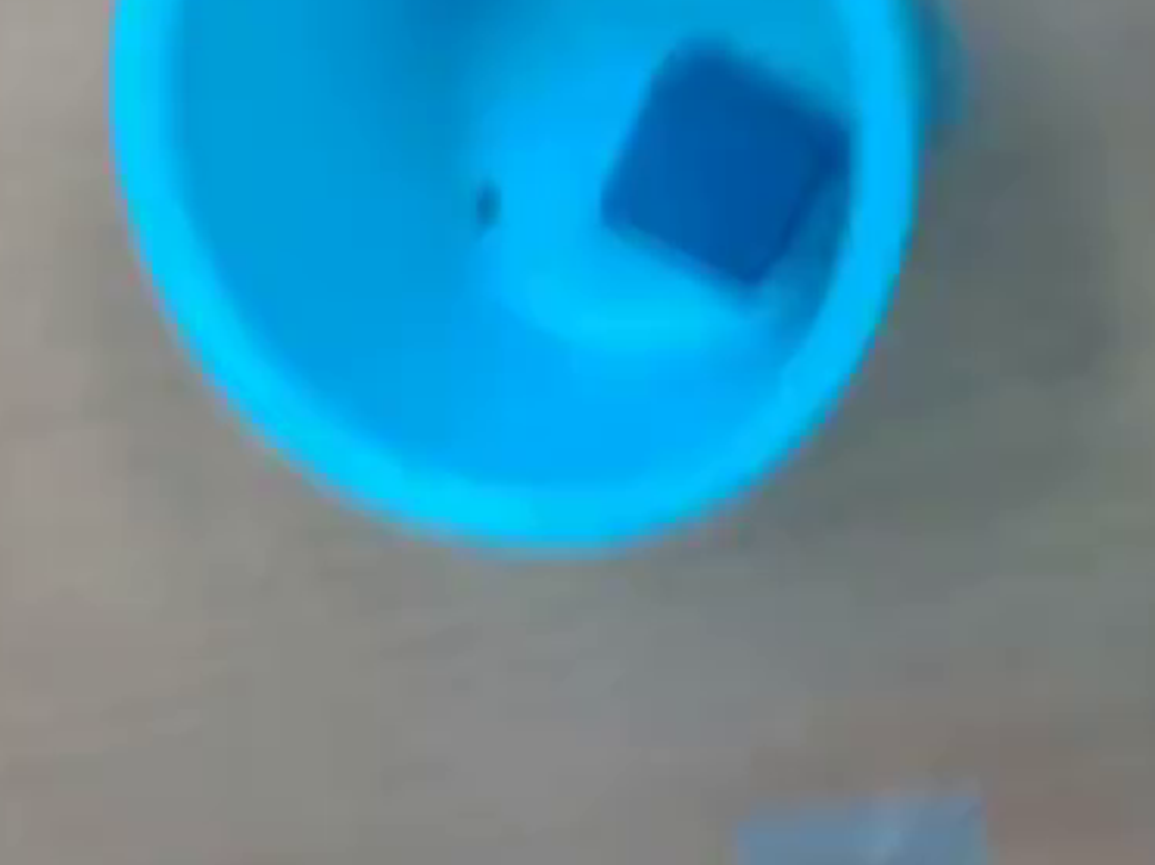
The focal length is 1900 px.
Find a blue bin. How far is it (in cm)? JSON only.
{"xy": [521, 94], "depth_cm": 29.7}
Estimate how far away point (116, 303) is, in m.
0.33
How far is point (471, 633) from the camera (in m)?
0.33
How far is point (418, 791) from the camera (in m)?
0.34
